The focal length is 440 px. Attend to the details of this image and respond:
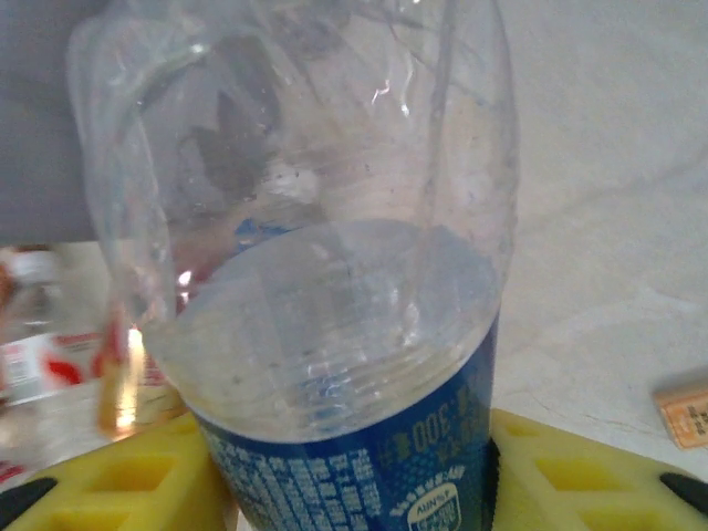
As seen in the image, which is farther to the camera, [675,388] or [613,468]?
[675,388]

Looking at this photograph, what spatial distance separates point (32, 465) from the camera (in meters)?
0.415

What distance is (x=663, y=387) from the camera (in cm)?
25.5

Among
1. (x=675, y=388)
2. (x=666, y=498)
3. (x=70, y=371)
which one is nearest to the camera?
(x=666, y=498)

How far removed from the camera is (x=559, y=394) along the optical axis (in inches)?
10.74

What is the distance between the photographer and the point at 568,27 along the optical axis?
0.869ft

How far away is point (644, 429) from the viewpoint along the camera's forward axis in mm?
259

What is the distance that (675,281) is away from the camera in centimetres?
25.1

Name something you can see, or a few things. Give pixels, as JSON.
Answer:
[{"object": "clear blue-labelled bottle", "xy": [332, 332]}]

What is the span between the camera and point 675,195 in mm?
250

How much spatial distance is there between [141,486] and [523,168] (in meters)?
0.269

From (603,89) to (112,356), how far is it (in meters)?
0.361

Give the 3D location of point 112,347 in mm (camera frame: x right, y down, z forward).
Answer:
(-162, 55, 296)

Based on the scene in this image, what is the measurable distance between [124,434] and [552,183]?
0.336 m

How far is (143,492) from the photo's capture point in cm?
6.1

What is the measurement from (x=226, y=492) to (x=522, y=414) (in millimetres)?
250

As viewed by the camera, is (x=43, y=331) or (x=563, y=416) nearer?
(x=563, y=416)

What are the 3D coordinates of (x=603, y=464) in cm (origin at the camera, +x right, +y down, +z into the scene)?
(3.9, 3.1, 6.7)
